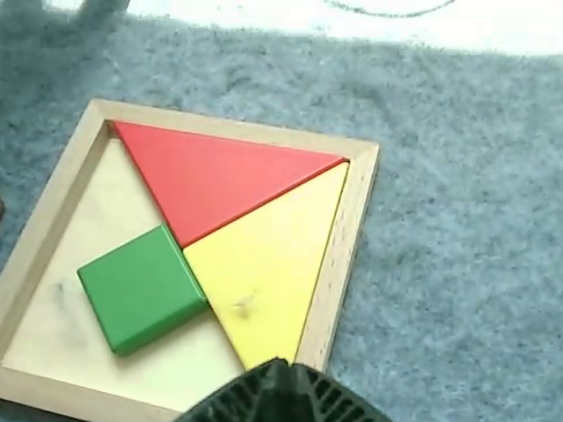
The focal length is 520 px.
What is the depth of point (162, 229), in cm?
18.3
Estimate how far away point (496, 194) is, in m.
0.187
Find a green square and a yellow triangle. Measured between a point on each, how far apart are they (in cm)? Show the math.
Green square: at (143, 290), depth: about 17.4 cm
Yellow triangle: at (256, 267), depth: about 17.6 cm
Gap in the image plane: about 3.8 cm
Depth gap = 17.6 - 17.4 = 0.2 cm
Straight-line distance = sqrt(gap in the image plane^2 + depth gap^2) = sqrt(3.8^2 + 0.2^2) = 3.8 cm
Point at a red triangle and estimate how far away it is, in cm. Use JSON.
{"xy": [207, 181], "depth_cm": 19.2}
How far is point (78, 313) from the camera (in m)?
0.181
